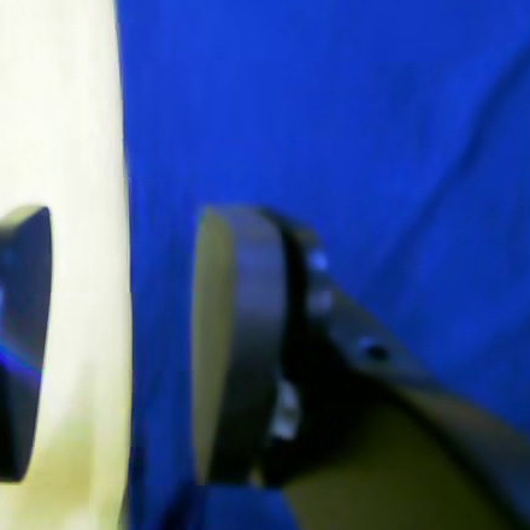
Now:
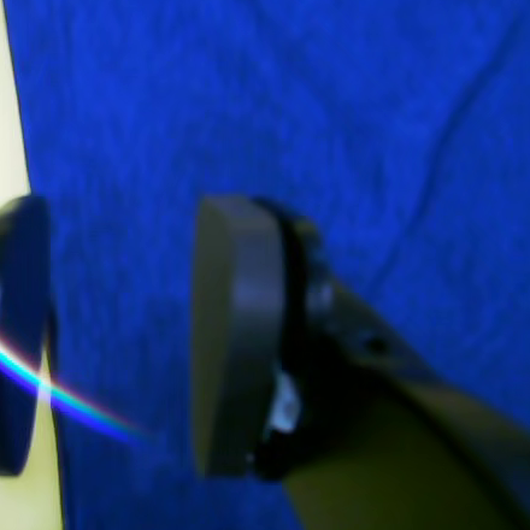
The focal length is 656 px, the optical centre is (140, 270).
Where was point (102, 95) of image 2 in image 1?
[182, 36]
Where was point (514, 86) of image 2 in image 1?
out of view
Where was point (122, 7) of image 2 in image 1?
out of view
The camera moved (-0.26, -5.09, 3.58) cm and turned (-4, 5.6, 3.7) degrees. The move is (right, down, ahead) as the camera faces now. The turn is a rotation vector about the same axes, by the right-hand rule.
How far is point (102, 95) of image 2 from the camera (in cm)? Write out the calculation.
Match in image 1: (182, 36)
Lens distortion: small
Without the rotation = (182, 36) rotated by (4, -5.6, -3.7) degrees = (101, -17)
Shift in y = -17 − 95 = -112 px
Pixels from centre = -17 − 270 = -287 px
Depth = (focal length × move down − pixels from centre × move ahead) / shift = (656 × (-5.09) − (-287) × 3.58) / (-112) = (-3339.04 − (-1027.46)) / (-112) = -2311.58 / (-112) = 20.6 cm
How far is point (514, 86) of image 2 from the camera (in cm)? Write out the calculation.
Match in image 1: out of view, so can't triangulate
Depth ≈ 28.8 cm
